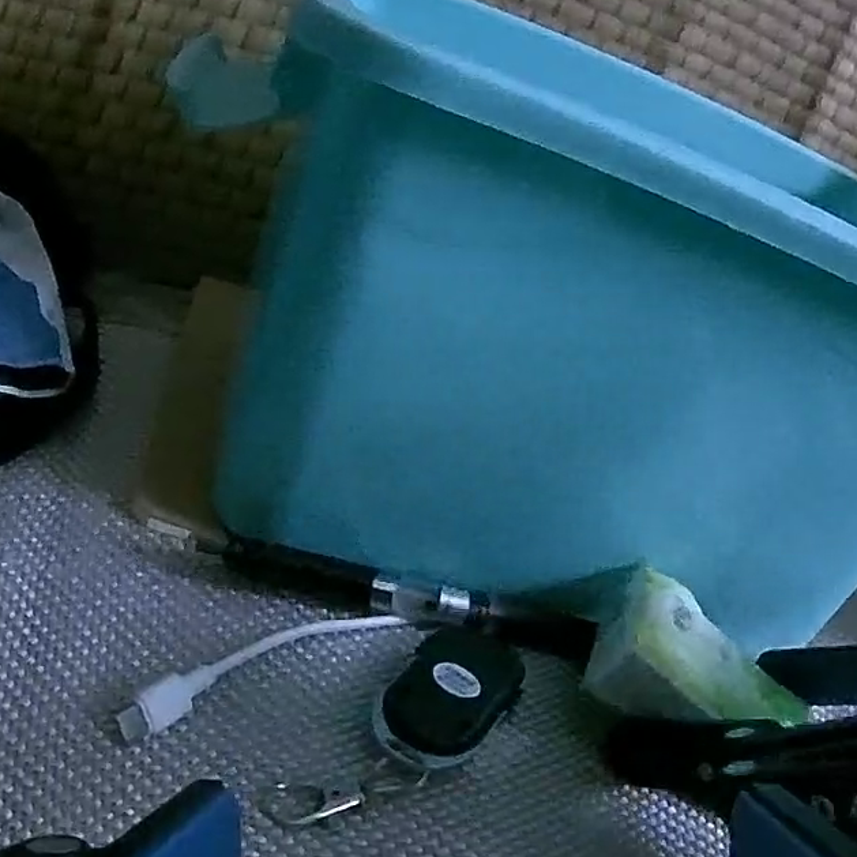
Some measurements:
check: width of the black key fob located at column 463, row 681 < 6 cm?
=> yes
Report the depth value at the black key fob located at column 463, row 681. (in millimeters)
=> 266 mm
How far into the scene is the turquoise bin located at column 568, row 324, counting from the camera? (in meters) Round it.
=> 0.25 m
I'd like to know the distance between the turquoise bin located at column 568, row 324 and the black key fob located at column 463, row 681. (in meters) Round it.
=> 0.10 m
